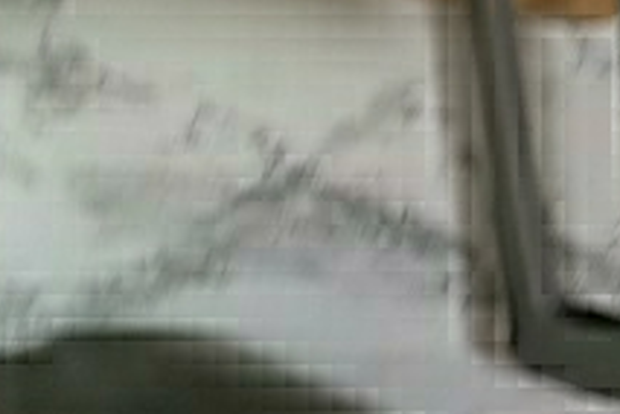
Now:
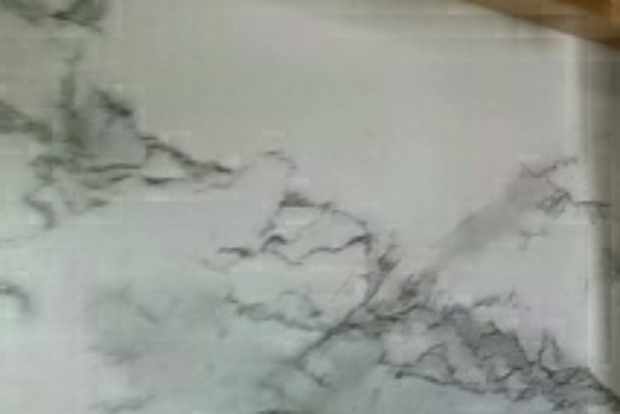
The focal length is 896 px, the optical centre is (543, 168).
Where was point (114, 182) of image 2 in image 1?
[89, 100]
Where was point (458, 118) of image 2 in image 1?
[330, 53]
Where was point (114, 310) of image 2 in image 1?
[94, 181]
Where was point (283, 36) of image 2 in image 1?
[197, 1]
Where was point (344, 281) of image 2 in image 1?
[250, 165]
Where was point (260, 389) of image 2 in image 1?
[194, 233]
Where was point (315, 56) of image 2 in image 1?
[221, 14]
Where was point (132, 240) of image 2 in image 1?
[102, 137]
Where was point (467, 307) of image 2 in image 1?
[343, 184]
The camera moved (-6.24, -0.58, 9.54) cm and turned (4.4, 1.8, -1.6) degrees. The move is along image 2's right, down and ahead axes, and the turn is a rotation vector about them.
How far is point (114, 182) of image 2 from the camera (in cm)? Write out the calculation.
Match in image 1: (89, 100)
Lens distortion: small
Without the rotation = (89, 100) rotated by (-4.4, -1.8, 1.6) degrees = (56, 155)
Disparity in x = 56 - 114 = -58 px
Pixels from centre = 56 - 543 = -487 px
Depth = (focal length × move right - pixels from centre × move ahead) / disparity = (896 × (-6.24) - (-487) × 9.54) / (-58) = (-5591.04 - (-4645.98)) / (-58) = -945.06 / (-58) = 16.3 cm
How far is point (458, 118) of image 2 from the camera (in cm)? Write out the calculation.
Match in image 1: (330, 53)
Lens distortion: small
Without the rotation = (330, 53) rotated by (-4.4, -1.8, 1.6) degrees = (304, 115)
Disparity in x = 304 - 458 = -154 px
Pixels from centre = 304 - 543 = -239 px
Depth = (focal length × move right - pixels from centre × move ahead) / disparity = (896 × (-6.24) - (-239) × 9.54) / (-154) = (-5591.04 - (-2280.06)) / (-154) = -3310.98 / (-154) = 21.5 cm
